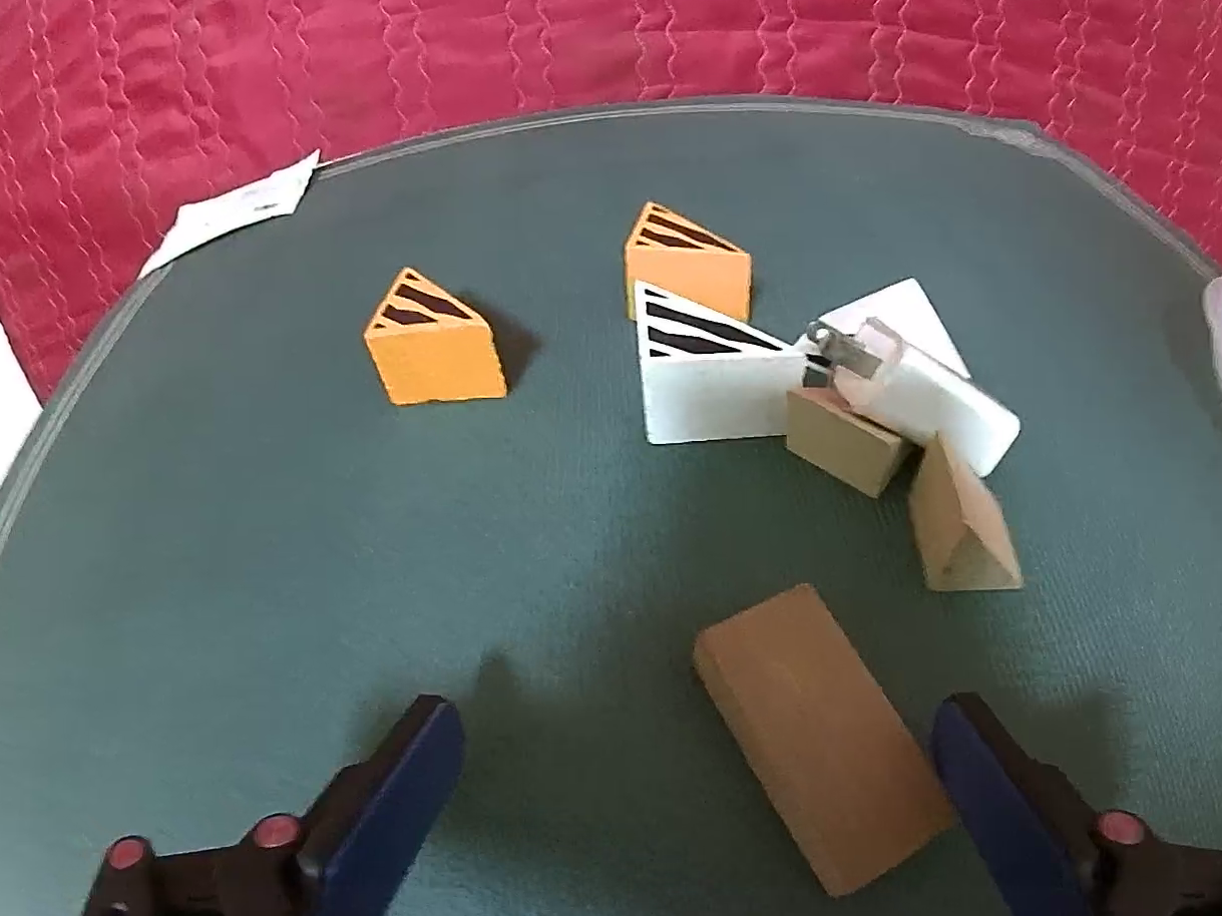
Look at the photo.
Operator: If you guide a person facing the camera toward the brown wooden block at [850, 782] by clock directions, with 12 straight ahead, is it closer to 3 o'clock or 9 o'clock?
Robot: 9 o'clock
Operator: If the picture were mirrored top-to-bottom, would the brown wooden block at [850, 782] then sit nearer the bottom edge than the plain rectangular wooden block at [828, 433]?
Robot: no
Operator: To get the white paper at [266, 197] more centred, should the arm rotate the camera a bit left?
Robot: yes
Operator: If the plain rectangular wooden block at [828, 433] were pushed directly away from the centre of the photo, which way would it move in the image, left or right?
Robot: right
Operator: In a depth map from this camera where larger values mean farther, would the brown wooden block at [850, 782] have a smaller value than the plain rectangular wooden block at [828, 433]?
Robot: yes
